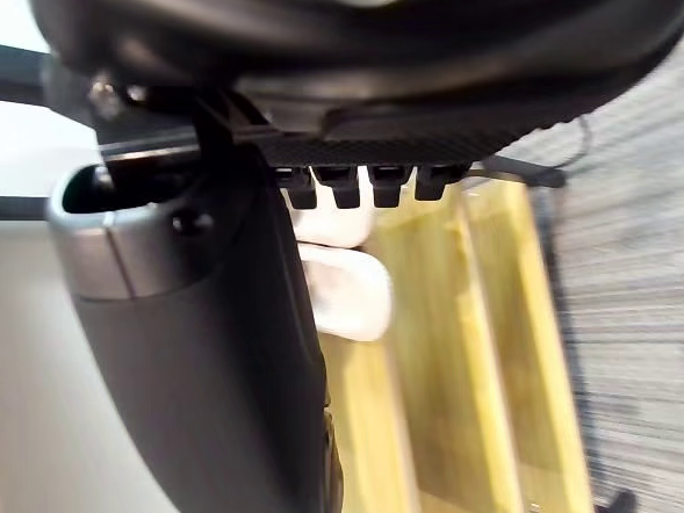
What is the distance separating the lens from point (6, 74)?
18.5 centimetres

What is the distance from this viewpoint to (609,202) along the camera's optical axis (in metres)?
0.563

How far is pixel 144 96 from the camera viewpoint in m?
0.045

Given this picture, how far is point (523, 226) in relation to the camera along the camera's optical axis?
0.572m

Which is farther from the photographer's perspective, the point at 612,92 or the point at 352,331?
the point at 352,331

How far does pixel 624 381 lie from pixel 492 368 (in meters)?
0.297

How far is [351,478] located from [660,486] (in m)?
0.506

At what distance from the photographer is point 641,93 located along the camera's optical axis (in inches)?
20.55

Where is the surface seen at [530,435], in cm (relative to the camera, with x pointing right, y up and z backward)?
(30.5, -29.1, -56.1)

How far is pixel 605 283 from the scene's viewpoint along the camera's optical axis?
57.1 centimetres

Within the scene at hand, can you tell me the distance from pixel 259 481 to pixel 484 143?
67 mm

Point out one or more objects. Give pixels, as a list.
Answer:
- pale slipper (347, 288)

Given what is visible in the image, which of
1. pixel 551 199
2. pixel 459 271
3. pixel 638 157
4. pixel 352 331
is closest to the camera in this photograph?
pixel 352 331

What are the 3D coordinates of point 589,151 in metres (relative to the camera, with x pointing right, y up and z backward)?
(0.415, 0.176, -0.582)

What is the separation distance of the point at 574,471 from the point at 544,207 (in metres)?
0.436

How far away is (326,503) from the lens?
77 mm

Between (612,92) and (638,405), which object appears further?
(638,405)

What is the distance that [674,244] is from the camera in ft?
1.640
